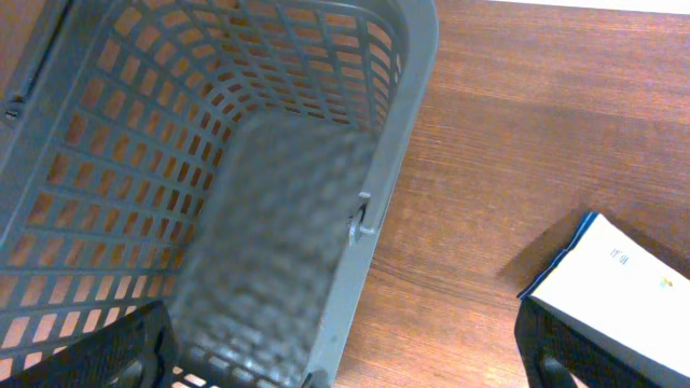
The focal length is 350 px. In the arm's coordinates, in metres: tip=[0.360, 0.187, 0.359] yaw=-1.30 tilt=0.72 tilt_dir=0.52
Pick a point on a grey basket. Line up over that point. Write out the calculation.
Grey basket: pixel (410, 98)
Where the gripper would land: (405, 287)
Offset right in the picture ≈ 0.019 m
Offset up in the picture ≈ 0.112 m
Picture right, in the arm's axes = (cos(yaw), sin(yaw)) = (cos(-1.30), sin(-1.30)) = (0.267, -0.964)
Picture up, in the arm's axes = (-sin(yaw), cos(yaw)) = (0.964, 0.267)
Move = offset right × picture right + offset up × picture up = 0.019 × (0.267, -0.964) + 0.112 × (0.964, 0.267) = (0.113, 0.012) m
Goal = tip + move = (0.360, 0.187) + (0.113, 0.012) = (0.473, 0.199) m
Length of the move = √(0.113² + 0.012²) = 0.114 m
Lined up before moving (within 0.02 m)? 0.114 ≥ 0.02, so no
